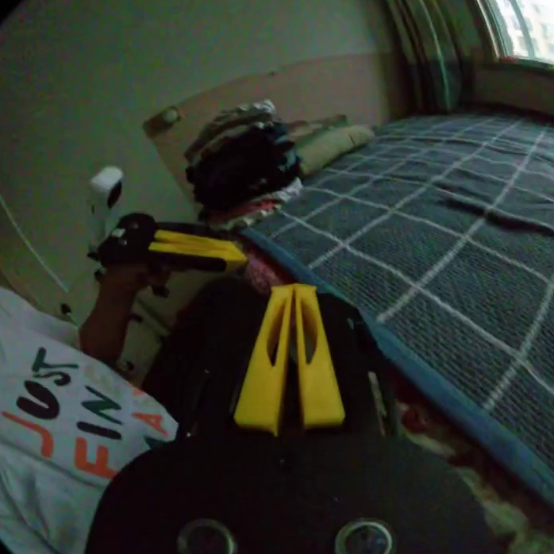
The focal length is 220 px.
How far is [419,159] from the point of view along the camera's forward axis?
68.6 centimetres

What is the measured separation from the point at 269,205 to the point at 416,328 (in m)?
0.644

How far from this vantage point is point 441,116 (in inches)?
43.62

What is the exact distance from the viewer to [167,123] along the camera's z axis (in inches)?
39.02

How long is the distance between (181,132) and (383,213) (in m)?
1.160

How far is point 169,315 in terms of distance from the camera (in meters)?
1.448

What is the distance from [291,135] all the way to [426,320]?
112.8 cm

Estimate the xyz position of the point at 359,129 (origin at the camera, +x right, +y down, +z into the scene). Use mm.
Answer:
(420, -793, 994)

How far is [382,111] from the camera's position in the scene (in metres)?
1.378

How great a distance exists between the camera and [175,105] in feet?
3.163

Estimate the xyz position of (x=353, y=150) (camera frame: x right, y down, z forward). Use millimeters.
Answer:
(386, -671, 1025)

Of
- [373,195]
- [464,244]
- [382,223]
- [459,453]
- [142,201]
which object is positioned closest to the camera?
[459,453]

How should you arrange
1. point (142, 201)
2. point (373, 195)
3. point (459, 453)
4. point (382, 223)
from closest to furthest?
point (459, 453)
point (382, 223)
point (373, 195)
point (142, 201)

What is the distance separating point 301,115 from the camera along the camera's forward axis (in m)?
1.255

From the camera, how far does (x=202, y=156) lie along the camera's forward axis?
732mm

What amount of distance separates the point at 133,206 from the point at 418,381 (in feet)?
4.680

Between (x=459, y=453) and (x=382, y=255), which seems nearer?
(x=459, y=453)

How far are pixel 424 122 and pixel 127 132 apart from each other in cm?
180.8

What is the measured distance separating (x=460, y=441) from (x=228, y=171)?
90.6 centimetres

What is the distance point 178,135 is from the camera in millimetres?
1047

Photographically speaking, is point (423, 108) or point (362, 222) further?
point (423, 108)

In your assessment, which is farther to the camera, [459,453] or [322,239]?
[322,239]

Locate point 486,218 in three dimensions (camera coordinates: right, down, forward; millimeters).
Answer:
(468, -142, 353)
